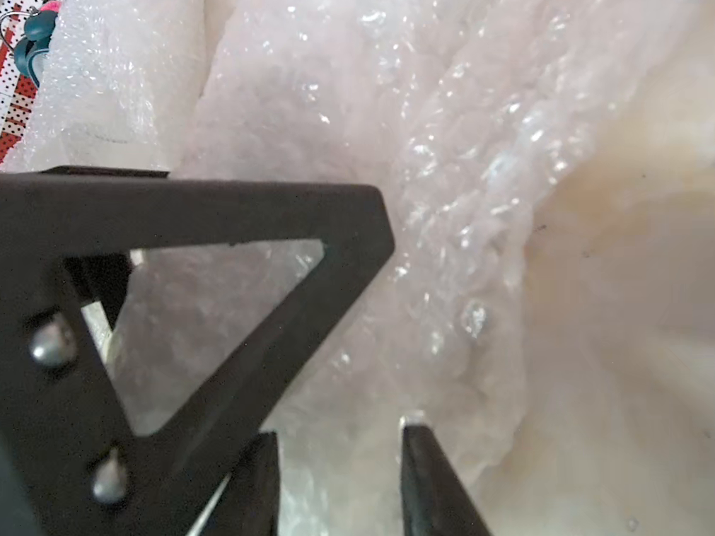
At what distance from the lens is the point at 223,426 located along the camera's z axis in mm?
88

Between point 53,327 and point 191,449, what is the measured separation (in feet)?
0.098

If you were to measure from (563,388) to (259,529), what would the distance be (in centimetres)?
8.7

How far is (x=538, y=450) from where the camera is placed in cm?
13.8

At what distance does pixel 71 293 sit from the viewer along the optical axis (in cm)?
7.0

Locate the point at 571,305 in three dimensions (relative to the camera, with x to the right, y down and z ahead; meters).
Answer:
(0.058, 0.008, 0.135)

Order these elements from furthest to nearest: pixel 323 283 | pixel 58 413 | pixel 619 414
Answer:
pixel 619 414
pixel 323 283
pixel 58 413

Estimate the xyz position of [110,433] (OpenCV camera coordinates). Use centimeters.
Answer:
(-3.9, 2.4, 7.6)

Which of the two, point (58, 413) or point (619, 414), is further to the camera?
point (619, 414)

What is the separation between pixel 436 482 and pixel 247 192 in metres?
0.058

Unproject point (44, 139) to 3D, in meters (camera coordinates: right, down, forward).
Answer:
(-0.194, -0.074, 0.275)

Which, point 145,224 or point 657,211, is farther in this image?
point 657,211

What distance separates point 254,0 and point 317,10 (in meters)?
0.023

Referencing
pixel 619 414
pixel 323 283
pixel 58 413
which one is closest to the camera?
pixel 58 413

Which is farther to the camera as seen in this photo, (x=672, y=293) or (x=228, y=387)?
(x=672, y=293)

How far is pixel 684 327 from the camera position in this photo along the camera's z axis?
0.117 metres

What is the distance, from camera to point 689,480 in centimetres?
11.5

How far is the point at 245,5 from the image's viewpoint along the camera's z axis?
0.126 m

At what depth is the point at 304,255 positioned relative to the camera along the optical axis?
0.110 meters

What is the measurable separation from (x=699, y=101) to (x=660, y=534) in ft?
0.307

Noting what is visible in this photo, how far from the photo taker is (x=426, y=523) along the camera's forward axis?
8.2 centimetres

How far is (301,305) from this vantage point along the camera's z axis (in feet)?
0.326

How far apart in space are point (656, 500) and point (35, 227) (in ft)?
0.446
